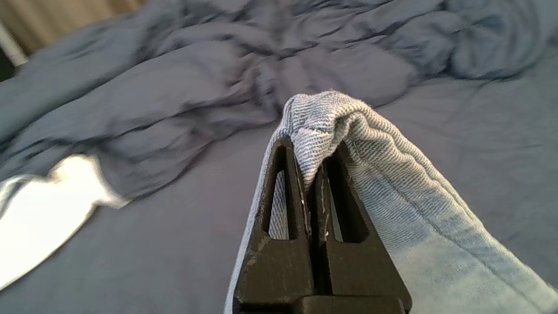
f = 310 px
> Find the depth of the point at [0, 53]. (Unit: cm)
Roughly 154.6 centimeters.
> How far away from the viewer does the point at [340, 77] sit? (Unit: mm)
Roughly 688 millimeters.
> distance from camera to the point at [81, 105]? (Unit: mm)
Roughly 670 millimeters.
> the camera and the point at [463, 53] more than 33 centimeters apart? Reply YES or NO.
YES.
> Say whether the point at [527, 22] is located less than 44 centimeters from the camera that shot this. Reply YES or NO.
NO.
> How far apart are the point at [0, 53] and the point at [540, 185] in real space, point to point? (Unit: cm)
Roughly 220.3 centimeters.
